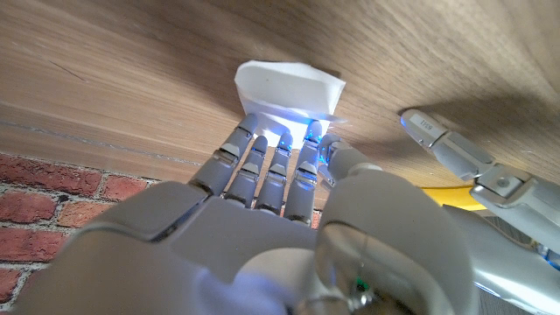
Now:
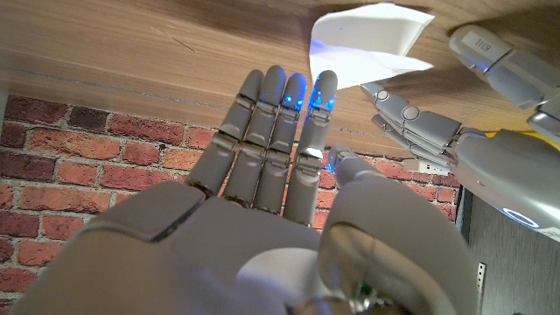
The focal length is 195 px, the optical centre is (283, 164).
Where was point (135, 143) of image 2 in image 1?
[19, 193]
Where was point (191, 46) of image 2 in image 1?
[78, 75]
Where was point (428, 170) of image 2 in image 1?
hidden
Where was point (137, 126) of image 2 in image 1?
[30, 171]
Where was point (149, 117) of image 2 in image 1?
[52, 161]
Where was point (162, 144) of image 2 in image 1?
[63, 195]
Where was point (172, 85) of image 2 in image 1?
[71, 121]
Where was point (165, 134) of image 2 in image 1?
[73, 182]
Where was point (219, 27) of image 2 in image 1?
[107, 55]
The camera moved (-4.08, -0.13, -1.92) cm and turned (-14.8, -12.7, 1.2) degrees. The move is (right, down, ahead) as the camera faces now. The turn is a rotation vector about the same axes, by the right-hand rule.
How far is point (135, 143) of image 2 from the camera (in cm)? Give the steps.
Match in image 1: (19, 193)
Lens distortion: small
With the camera's turn undone = (19, 193) rotated by (14.8, 12.7, -1.2) degrees = (115, 145)
Parallax in x = 115 − 135 = -20 px
Pixels from centre = 115 − 283 = -168 px
Depth = (focal length × move right − pixels from centre × move ahead) / parallax = (195 × (-4.08) − (-168) × (-1.92)) / (-20) = (-795.6 − 322.56) / (-20) = -1118.16 / (-20) = 55.9 cm
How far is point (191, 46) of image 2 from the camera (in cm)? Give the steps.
Match in image 1: (78, 75)
Lens distortion: small, but non-square pixels can throw off triangulation
Depth by eye ≈ 18.2 cm
